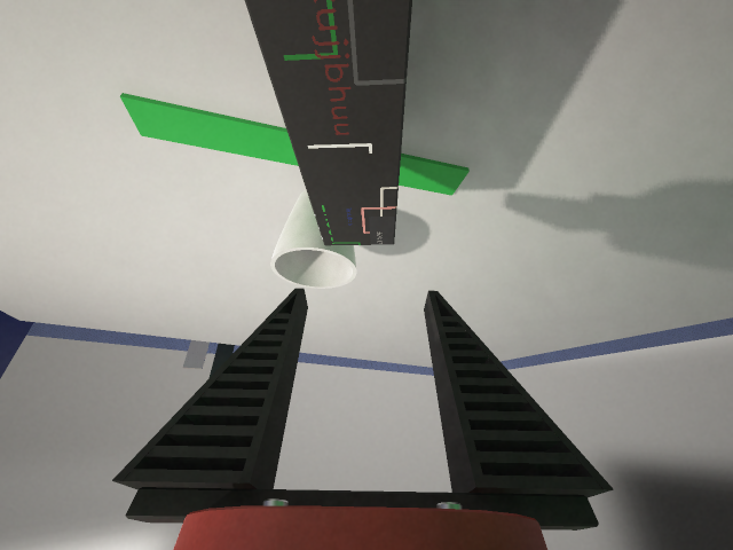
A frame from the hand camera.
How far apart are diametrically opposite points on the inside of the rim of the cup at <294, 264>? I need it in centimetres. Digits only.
6.3
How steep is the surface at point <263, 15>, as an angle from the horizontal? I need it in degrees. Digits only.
0
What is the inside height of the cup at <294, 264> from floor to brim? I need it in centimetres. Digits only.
6.4
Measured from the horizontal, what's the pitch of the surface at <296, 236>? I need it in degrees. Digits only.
82
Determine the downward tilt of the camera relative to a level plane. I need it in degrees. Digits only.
28
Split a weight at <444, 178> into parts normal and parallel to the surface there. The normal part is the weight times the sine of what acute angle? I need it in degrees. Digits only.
90
